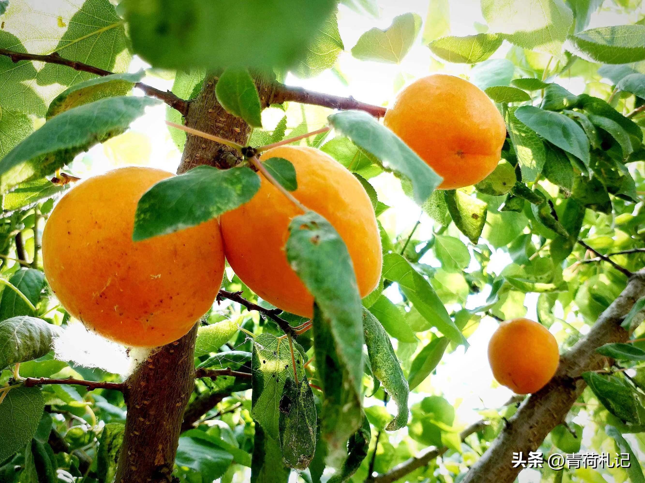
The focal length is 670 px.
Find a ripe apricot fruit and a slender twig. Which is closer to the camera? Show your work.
Ripe apricot fruit: pixel (128, 266), depth ≈ 18.5 cm
Slender twig: pixel (322, 99), depth ≈ 25.5 cm
Compare the depths: 18.5 < 25.5
Closer to the camera: ripe apricot fruit
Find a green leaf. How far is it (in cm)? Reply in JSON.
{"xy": [193, 200], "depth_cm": 15.8}
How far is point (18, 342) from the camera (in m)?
0.25
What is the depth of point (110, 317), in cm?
19.1
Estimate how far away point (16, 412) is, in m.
0.28
